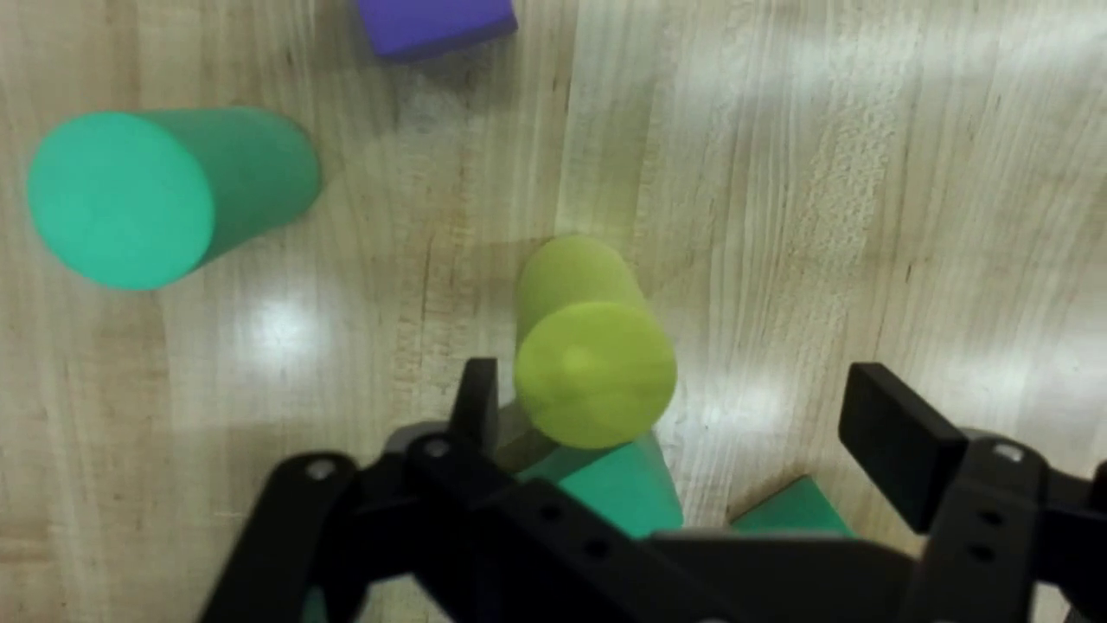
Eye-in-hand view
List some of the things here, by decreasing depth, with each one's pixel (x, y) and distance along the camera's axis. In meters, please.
1. green block: [630, 485]; 0.202 m
2. yellow cylinder: [594, 368]; 0.146 m
3. green cylinder: [142, 200]; 0.134 m

